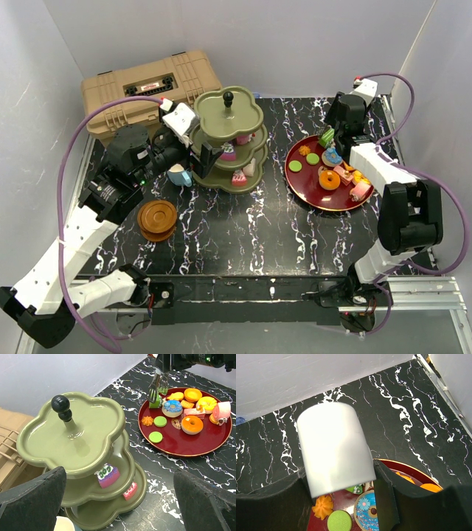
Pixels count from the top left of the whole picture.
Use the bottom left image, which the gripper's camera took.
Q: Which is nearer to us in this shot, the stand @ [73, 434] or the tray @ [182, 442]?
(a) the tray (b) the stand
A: b
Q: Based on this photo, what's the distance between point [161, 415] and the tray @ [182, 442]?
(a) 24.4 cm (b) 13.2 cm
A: b
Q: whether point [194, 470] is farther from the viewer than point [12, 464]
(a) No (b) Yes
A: b
